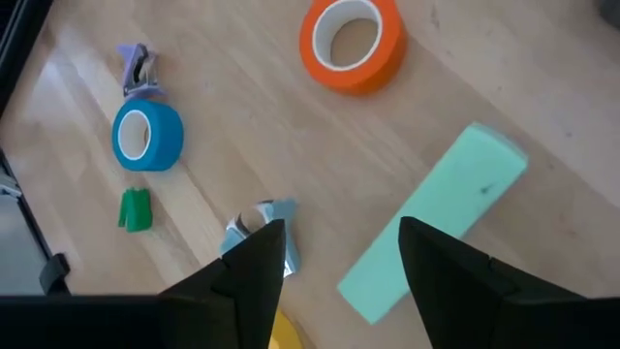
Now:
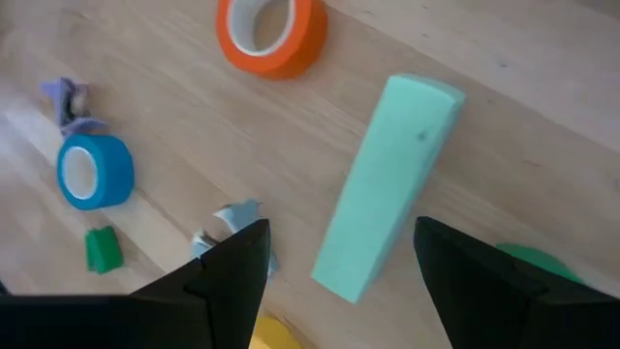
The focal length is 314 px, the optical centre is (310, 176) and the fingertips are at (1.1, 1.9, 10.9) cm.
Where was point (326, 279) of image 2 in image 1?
[351, 296]
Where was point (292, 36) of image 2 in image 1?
[372, 59]
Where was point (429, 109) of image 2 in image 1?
[498, 167]
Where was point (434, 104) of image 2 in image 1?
[505, 164]
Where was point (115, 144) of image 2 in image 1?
[171, 116]
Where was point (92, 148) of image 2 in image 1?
[150, 115]
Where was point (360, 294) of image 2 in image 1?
[380, 318]
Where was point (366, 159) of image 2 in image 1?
[423, 197]
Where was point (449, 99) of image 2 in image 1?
[520, 162]
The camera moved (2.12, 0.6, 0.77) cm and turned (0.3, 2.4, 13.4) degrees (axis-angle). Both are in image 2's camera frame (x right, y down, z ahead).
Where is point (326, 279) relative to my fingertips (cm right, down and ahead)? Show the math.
Same point in image 1: (351, 296)
Lens distortion: small
With the camera's turn undone = (351, 296) rotated by (-0.3, -2.4, -13.4) degrees = (365, 286)
Disparity in x = 365 - 326 = 39 px
Pixels from centre = 365 - 310 = 55 px
Depth = (focal length × move right - pixels from centre × move ahead) / disparity = (314 × 2.12 - 55 × 0.77) / 39 = (665.68 - 42.35) / 39 = 623.33 / 39 = 16.0 cm
Right of the camera = (x - centre x) × depth / focal length = (326 - 310) × 16.0 / 314 = 0.8 cm
Down from the camera = (y - centre y) × depth / focal length = (279 - 176) × 16.0 / 314 = 5.2 cm
Offset = (right, down, depth) - fingertips = (0.8, 5.2, 16.0) - (1.1, 1.9, 10.9) = (-0.3, 3.3, 5.1) cm
Between the fingers? no
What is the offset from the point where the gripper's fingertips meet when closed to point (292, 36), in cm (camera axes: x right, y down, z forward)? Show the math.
Same point in image 1: (372, 59)
Lens distortion: small
With the camera's turn undone = (372, 59) rotated by (-0.3, -2.4, -13.4) degrees = (330, 52)
Disparity in x = 330 - 292 = 38 px
Pixels from centre = 330 - 310 = 20 px
Depth = (focal length × move right - pixels from centre × move ahead) / disparity = (314 × 2.12 - 20 × 0.77) / 38 = (665.68 - 15.4) / 38 = 650.28 / 38 = 17.1 cm
Right of the camera = (x - centre x) × depth / focal length = (292 - 310) × 17.1 / 314 = -1.0 cm
Down from the camera = (y - centre y) × depth / focal length = (36 - 176) × 17.1 / 314 = -7.6 cm
Offset = (right, down, depth) - fingertips = (-1.0, -7.6, 17.1) - (1.1, 1.9, 10.9) = (-2.1, -9.5, 6.2) cm
Between the fingers? no
